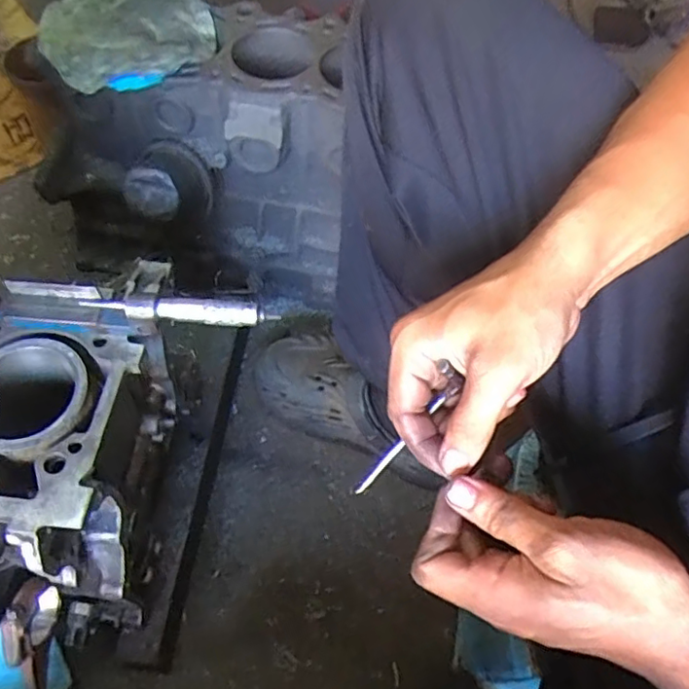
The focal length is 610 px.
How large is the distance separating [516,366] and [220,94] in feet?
1.527

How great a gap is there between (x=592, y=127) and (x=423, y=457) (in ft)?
0.748

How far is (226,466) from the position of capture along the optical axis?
68.3 centimetres

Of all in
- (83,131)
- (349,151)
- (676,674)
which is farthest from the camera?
(83,131)

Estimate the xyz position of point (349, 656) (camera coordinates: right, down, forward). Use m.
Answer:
(0.005, 0.303, 0.592)

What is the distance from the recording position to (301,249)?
741 mm

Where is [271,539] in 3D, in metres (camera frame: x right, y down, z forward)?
(-0.078, 0.209, 0.648)

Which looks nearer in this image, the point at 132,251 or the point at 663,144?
the point at 663,144

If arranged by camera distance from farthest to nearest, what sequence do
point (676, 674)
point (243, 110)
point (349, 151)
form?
point (243, 110) → point (349, 151) → point (676, 674)

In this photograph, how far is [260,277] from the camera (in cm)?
77.4

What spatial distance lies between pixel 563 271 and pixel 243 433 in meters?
0.479

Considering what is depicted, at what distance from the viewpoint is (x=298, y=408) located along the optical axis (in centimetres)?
68.2

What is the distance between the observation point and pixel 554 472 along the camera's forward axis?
386 millimetres

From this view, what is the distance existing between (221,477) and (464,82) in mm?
483

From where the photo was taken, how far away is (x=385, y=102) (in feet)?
1.300

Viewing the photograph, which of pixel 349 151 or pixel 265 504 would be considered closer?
pixel 349 151

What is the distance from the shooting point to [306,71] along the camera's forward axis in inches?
24.74

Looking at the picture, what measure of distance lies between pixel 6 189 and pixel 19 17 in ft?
0.806

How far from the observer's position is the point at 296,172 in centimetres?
67.3

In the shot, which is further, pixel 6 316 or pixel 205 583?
pixel 205 583

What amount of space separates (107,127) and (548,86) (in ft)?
1.601

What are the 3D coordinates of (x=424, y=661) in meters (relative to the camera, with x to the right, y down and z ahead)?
(0.077, 0.305, 0.591)

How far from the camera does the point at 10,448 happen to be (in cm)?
40.1
